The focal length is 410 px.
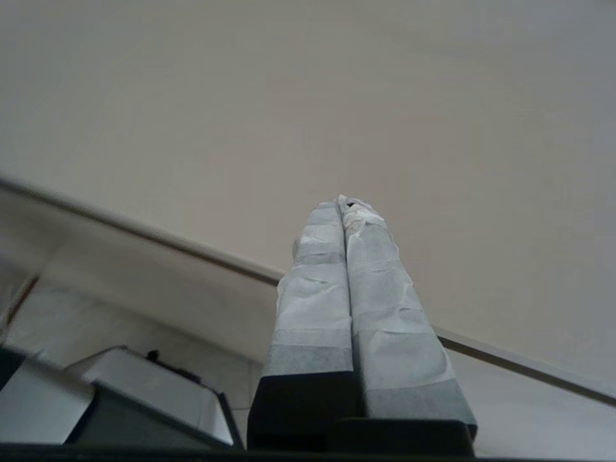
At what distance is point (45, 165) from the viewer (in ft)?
0.758

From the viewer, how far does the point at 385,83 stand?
0.844ft

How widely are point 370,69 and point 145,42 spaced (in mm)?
149

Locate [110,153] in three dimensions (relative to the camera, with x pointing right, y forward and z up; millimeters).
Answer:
(-111, 233, 44)

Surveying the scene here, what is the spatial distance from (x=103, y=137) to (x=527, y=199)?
0.792ft

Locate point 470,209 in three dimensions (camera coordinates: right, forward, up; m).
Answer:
(0.088, 0.224, 0.012)

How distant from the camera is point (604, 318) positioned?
19.9 centimetres

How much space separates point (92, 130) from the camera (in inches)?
9.44

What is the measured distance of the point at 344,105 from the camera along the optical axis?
0.824 feet

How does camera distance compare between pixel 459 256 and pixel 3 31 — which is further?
pixel 3 31

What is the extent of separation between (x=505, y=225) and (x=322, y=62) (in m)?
0.149

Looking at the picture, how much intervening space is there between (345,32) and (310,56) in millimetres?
31

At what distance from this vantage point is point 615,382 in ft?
0.614

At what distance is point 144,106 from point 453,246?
0.646 ft

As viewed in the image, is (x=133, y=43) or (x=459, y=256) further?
(x=133, y=43)

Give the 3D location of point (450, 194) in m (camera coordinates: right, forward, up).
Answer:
(0.078, 0.228, 0.020)

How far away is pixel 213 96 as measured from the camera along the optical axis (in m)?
0.254

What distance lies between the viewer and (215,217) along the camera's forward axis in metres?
0.220

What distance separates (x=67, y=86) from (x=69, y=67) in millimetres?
16

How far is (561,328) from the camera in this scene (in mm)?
197
